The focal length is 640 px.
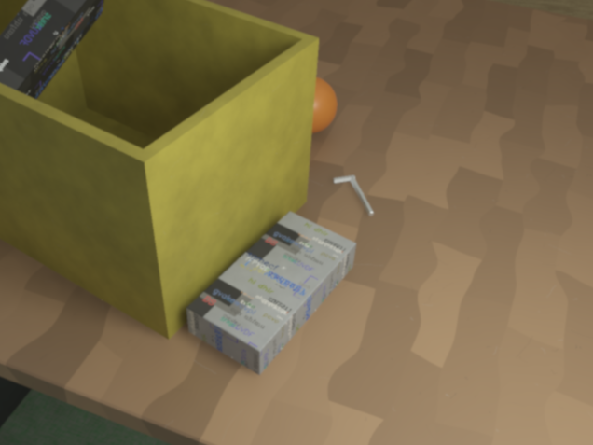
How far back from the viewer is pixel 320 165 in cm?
86.1

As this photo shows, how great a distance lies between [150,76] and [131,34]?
0.055 metres

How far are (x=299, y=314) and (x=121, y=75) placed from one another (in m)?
0.424

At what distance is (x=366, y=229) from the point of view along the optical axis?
77.1 cm

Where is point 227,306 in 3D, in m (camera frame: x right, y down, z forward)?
(-0.067, 0.081, 0.622)

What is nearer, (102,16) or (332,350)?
(332,350)

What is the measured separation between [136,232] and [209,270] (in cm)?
11.6

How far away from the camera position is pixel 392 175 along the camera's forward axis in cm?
85.2

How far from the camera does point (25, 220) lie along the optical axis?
665 mm

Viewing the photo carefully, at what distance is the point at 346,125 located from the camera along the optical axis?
93.5 cm

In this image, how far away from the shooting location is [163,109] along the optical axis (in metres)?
0.837

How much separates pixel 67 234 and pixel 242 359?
21.1 centimetres

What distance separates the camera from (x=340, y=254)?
68.3 centimetres

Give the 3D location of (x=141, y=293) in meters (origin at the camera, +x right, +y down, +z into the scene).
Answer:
(-0.149, 0.068, 0.614)

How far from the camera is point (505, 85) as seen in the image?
41.11 inches

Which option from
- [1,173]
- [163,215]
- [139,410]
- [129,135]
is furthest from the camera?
[129,135]

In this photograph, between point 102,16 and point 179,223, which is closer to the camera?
point 179,223

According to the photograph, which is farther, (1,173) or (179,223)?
(1,173)

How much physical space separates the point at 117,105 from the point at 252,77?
14.31 inches

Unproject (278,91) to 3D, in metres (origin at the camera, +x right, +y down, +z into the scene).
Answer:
(-0.018, -0.128, 0.628)

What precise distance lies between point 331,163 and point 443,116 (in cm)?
21.7

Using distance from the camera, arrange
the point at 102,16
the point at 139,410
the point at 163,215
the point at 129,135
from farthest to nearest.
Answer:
the point at 129,135 > the point at 102,16 > the point at 139,410 > the point at 163,215

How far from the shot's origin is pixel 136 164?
1.631 feet
